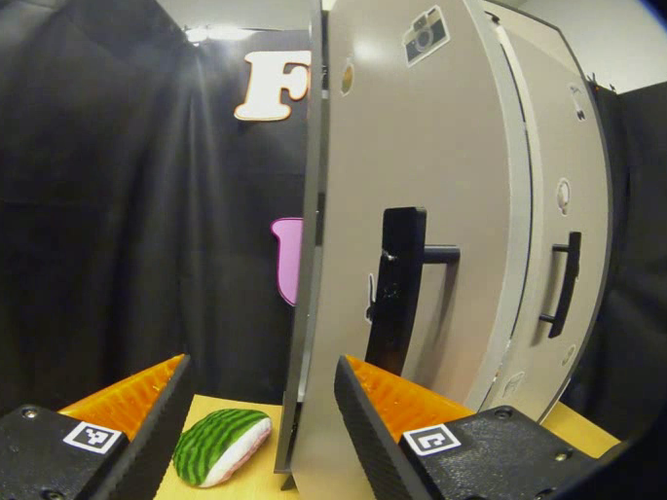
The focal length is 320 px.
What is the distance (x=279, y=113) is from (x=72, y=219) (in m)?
0.642

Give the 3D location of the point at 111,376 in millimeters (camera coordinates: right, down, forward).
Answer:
(-474, 349, 517)

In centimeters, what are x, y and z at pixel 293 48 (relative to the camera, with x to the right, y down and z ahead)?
(-9.0, -71.6, 78.0)

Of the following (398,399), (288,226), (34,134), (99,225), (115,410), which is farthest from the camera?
(288,226)

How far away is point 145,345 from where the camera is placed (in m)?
0.687

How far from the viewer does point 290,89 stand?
788 millimetres

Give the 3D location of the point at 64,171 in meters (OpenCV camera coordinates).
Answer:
(-0.436, -0.141, 0.354)

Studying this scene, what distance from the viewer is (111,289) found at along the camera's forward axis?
0.538 meters

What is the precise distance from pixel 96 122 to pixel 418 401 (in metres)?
0.662

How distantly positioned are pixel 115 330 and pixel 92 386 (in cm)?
16.6

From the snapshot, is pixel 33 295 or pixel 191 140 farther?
pixel 191 140

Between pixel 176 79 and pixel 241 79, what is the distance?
209 mm

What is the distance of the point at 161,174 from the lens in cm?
72.1

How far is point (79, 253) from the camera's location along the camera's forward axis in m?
0.425

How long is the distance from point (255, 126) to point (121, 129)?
1.314 feet

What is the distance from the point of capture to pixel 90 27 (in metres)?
0.288

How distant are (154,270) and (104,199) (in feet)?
0.973

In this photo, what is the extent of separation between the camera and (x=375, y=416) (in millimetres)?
96

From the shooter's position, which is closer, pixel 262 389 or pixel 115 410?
pixel 115 410

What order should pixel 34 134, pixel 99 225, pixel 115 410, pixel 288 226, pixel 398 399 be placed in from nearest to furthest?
pixel 115 410 → pixel 398 399 → pixel 34 134 → pixel 99 225 → pixel 288 226

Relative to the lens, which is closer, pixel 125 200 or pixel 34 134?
pixel 34 134

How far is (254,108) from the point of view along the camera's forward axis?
0.802 m

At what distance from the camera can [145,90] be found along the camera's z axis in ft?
1.867
